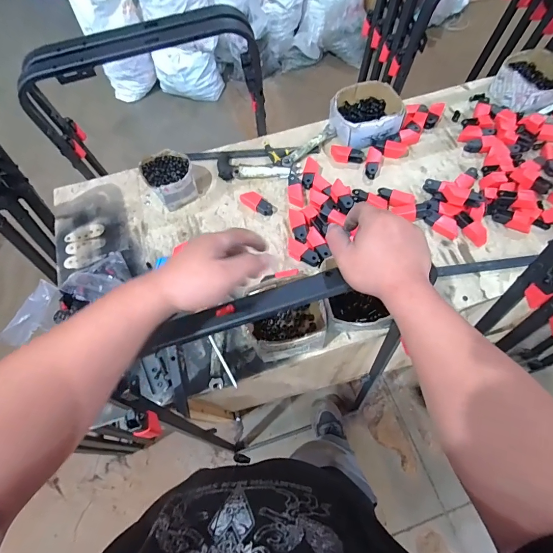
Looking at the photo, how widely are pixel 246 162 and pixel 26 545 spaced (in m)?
1.49

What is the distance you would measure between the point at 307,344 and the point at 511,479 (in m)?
0.42

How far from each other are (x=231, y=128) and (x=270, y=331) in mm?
2198

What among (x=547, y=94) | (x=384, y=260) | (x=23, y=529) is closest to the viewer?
(x=384, y=260)

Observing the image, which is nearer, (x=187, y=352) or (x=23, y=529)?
(x=187, y=352)

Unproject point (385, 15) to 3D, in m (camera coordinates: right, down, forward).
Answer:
(0.309, -0.737, 0.997)

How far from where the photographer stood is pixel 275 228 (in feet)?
2.83

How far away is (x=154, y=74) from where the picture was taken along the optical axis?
231.8 centimetres

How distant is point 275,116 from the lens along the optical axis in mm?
2272

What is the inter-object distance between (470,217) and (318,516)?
76.4cm

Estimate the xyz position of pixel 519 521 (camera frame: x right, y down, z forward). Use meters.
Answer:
(0.177, 0.179, 0.257)

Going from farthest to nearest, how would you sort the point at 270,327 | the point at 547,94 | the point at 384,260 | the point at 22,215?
the point at 547,94 → the point at 22,215 → the point at 270,327 → the point at 384,260

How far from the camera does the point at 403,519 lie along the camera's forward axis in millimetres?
1232

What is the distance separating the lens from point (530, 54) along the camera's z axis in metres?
1.08

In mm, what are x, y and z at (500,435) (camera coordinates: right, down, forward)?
(175, 124, 275)

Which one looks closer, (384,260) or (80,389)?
(80,389)

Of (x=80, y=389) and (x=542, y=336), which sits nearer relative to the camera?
(x=80, y=389)

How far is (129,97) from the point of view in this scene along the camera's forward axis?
2.34 m

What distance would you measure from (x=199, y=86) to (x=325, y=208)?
1.90 m

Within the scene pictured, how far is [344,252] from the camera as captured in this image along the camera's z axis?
0.41 meters

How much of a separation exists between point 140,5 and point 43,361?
2369mm

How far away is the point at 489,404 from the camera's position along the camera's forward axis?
0.29 metres

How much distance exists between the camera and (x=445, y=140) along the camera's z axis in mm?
985
